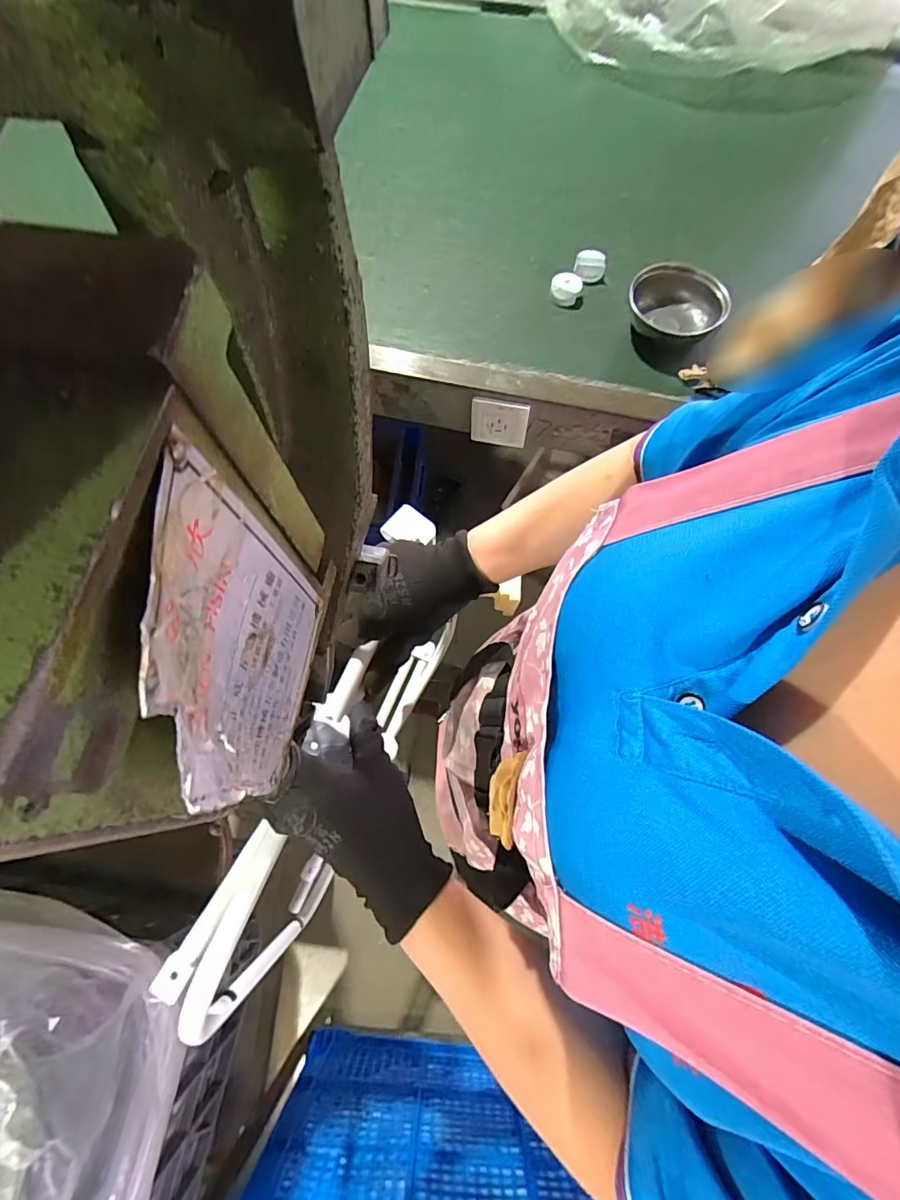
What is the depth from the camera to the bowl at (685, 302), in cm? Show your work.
Edges: (628, 302), (731, 302)
Real span parallel to the image plane ≈ 15.5 cm
Span in the image = 731 - 628 = 103 px
Focal length ≈ 480 px
Depth = focal length · real span / span in the image = 480 · 15.5 / 103 = 72.2 cm
